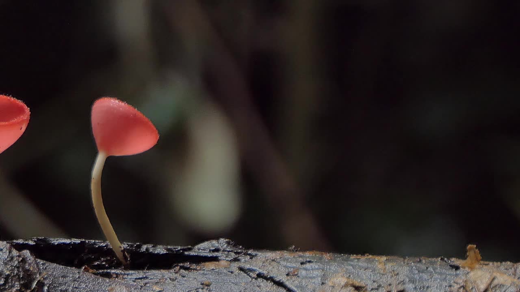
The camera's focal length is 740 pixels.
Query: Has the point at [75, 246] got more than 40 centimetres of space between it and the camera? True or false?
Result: false
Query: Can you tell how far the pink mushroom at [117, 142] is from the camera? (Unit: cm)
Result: 15.7 centimetres
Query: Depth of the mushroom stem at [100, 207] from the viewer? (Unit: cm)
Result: 15.9 centimetres
